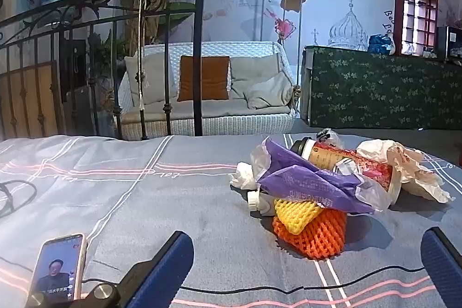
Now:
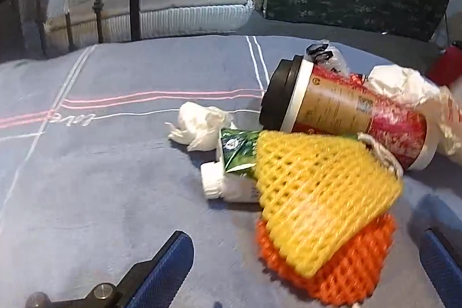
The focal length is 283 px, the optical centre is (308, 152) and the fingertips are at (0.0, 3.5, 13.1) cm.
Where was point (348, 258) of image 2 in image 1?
[321, 230]
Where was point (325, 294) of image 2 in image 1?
[309, 250]
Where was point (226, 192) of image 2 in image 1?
[261, 207]
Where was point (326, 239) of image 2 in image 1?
[303, 212]
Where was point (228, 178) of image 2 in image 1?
[262, 198]
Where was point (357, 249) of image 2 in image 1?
[326, 225]
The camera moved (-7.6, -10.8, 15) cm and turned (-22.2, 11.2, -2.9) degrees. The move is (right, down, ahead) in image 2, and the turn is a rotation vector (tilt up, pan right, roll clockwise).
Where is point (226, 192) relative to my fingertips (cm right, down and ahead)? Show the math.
Same point in image 1: (261, 207)
Lens distortion: small
Without the rotation = (261, 207) rotated by (22.2, -11.2, 2.9) degrees = (201, 91)
Parallax in y = 91 - 192 = -101 px
Pixels from centre = 91 - 152 = -61 px
Depth = (focal length * move down - pixels from centre * move ahead) / parallax = (283 * (-10.8) - (-61) * 15) / (-101) = (-3056.4 - (-915)) / (-101) = -2141.4 / (-101) = 21.2 cm
Right of the camera: about -6.4 cm
Down from the camera: about 3.1 cm
From the fingertips = (right, down, depth) - fingertips = (-6.4, 3.1, 21.2) - (0.0, 3.5, 13.1) = (-6.4, -0.4, 8.1) cm
Between the fingers? no
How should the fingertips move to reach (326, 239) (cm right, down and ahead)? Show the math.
Same point in image 1: (303, 212)
Lens distortion: small
Without the rotation = (303, 212) rotated by (22.2, -11.2, 2.9) degrees = (246, 99)
Parallax in y = 99 - 239 = -140 px
Pixels from centre = 99 - 152 = -53 px
Depth = (focal length * move down - pixels from centre * move ahead) / parallax = (283 * (-10.8) - (-53) * 15) / (-140) = (-3056.4 - (-795)) / (-140) = -2261.4 / (-140) = 16.2 cm
Right of the camera: about 1.0 cm
Down from the camera: about 5.1 cm
From the fingertips = (right, down, depth) - fingertips = (1.0, 5.1, 16.2) - (0.0, 3.5, 13.1) = (1.0, 1.6, 3.1) cm
Between the fingers? no
